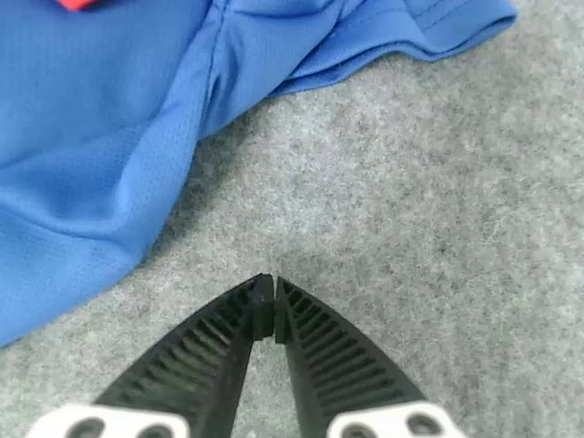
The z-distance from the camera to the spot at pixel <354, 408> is 3.0 inches.
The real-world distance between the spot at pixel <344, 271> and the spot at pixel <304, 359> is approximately 2.1 inches.
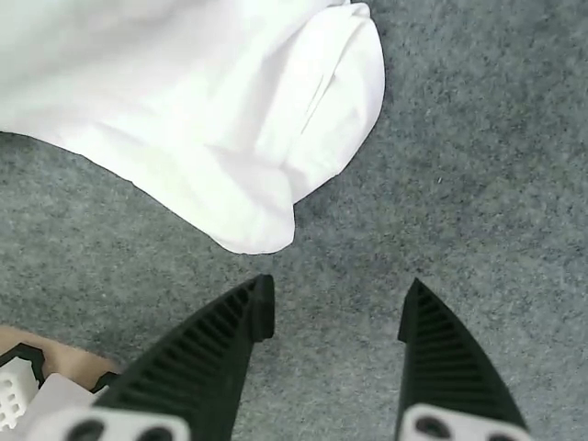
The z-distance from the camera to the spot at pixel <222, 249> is 9.7 inches.
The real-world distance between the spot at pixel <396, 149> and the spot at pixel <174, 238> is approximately 5.5 inches.
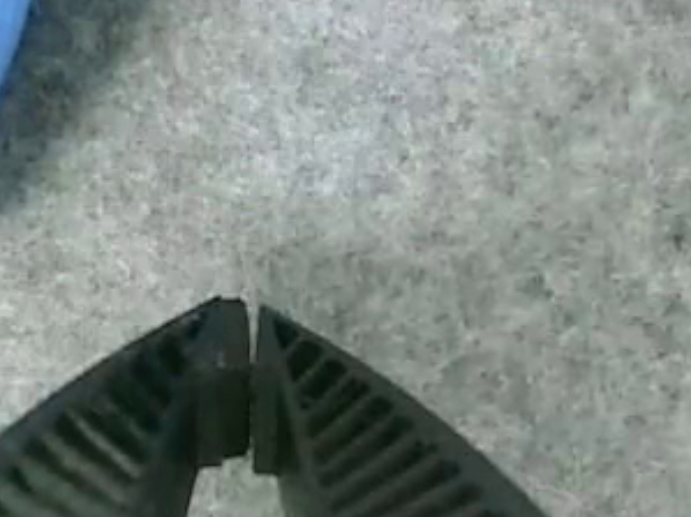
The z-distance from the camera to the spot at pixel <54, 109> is 5.5 inches.
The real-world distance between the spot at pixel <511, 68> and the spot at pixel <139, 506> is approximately 3.2 inches.
